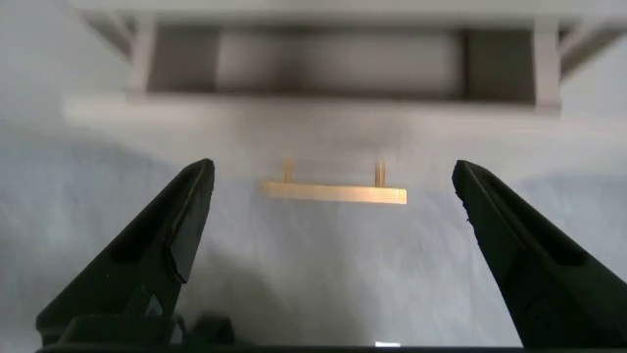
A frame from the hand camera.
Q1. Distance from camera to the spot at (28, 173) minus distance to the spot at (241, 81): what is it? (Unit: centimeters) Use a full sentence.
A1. The distance from the camera to the spot at (28, 173) minus the distance to the spot at (241, 81) comes out to 44.4 cm.

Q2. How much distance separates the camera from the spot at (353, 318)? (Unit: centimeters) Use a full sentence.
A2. The camera is separated from the spot at (353, 318) by 73.8 cm.

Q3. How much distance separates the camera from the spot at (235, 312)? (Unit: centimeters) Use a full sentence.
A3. By my estimate, the spot at (235, 312) is 76.3 cm from the camera.

